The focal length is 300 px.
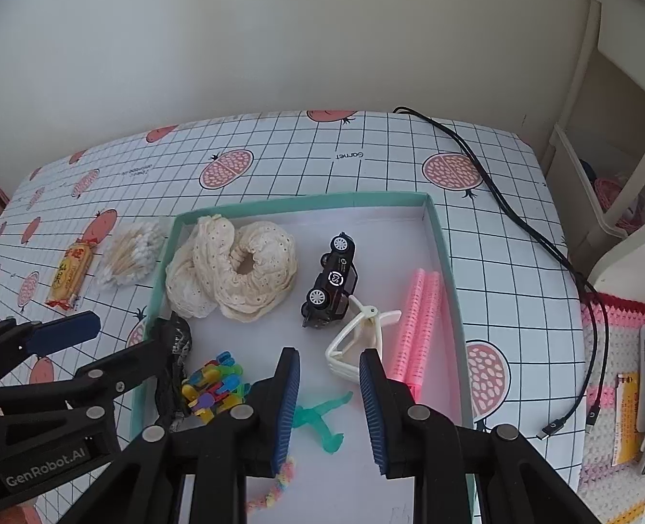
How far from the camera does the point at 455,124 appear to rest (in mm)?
324

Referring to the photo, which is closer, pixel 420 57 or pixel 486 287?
pixel 486 287

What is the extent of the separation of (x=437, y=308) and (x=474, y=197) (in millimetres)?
142

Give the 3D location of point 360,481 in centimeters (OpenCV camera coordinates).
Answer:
(2.4, 14.0, 15.1)

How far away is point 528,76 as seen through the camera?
0.947ft

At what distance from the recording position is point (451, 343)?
0.180 metres

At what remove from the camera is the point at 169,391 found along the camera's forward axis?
17.1cm

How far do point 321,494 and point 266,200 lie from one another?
22.7cm

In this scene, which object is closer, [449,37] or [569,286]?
[569,286]

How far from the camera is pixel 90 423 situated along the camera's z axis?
0.203ft

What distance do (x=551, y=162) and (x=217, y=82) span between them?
22.23 inches

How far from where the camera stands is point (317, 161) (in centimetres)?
30.9

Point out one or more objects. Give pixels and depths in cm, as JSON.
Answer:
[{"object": "black toy car", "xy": [331, 284], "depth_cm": 19.3}, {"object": "pink comb", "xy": [412, 319], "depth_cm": 18.2}]

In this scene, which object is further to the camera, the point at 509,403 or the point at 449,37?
the point at 449,37

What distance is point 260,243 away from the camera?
0.214 metres

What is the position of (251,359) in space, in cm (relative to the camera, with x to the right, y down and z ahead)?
(-5.2, 7.0, 20.3)

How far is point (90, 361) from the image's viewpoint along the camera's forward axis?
0.217 m
